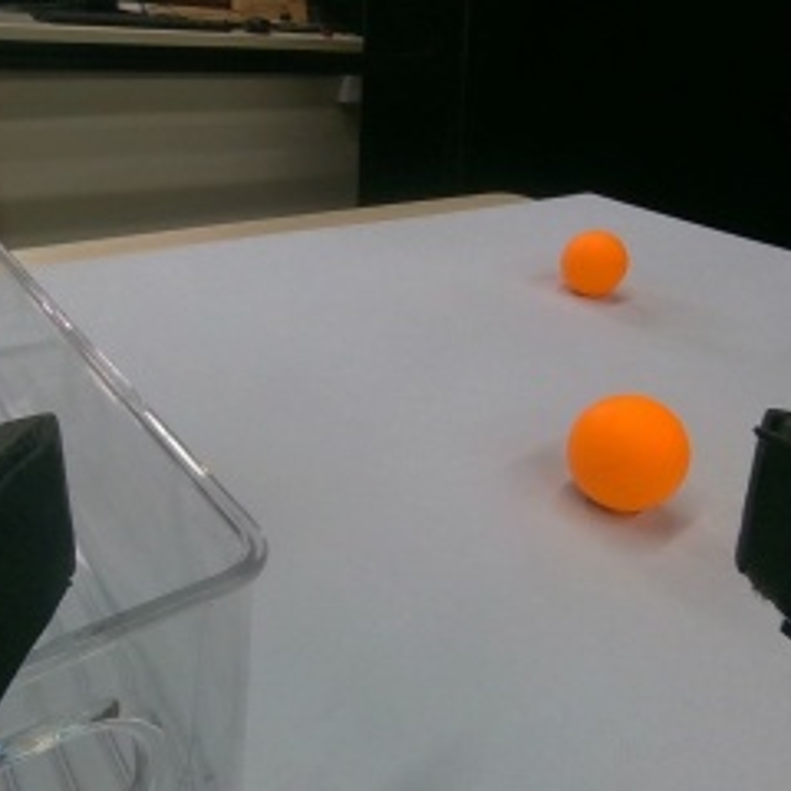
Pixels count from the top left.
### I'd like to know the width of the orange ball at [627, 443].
3.7cm.

